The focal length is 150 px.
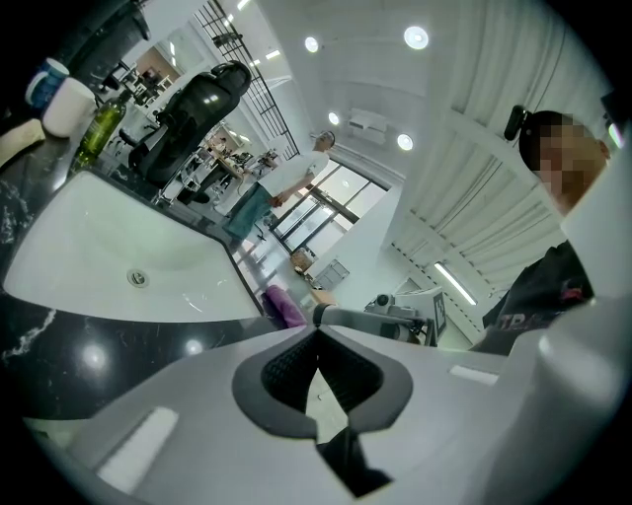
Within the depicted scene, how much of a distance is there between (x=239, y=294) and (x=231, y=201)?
8.907ft

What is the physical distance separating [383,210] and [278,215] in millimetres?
3932

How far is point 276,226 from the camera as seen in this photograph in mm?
5756

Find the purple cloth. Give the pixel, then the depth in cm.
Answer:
(287,306), 40.6 cm

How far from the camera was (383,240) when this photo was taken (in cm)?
377.6

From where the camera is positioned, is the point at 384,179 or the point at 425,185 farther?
the point at 384,179

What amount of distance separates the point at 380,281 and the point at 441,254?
181.2 centimetres

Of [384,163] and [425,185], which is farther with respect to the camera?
[384,163]

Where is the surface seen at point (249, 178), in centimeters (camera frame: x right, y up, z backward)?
(-117.7, 131.9, -236.7)

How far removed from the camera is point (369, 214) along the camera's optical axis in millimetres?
4477

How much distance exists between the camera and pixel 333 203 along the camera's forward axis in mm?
5371

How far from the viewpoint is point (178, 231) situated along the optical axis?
29.4 cm

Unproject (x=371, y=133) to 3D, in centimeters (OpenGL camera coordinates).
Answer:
(195.4, 410.5, -416.6)

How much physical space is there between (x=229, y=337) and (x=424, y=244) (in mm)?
3696

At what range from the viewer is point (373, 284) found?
399.3cm

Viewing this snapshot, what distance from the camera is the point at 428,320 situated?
0.456 ft

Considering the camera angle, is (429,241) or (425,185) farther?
(429,241)

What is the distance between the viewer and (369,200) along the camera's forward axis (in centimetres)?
501.2
